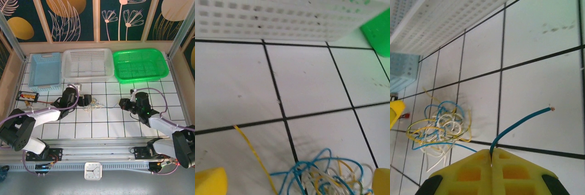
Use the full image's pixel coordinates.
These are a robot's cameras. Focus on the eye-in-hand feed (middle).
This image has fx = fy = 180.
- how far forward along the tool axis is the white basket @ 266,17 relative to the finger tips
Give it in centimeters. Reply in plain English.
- The approach depth from the fingertips to the white basket @ 266,17 is about 12.5 cm.
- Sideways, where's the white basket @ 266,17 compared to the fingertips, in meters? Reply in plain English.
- The side offset from the fingertips to the white basket @ 266,17 works out to 0.031 m to the left.
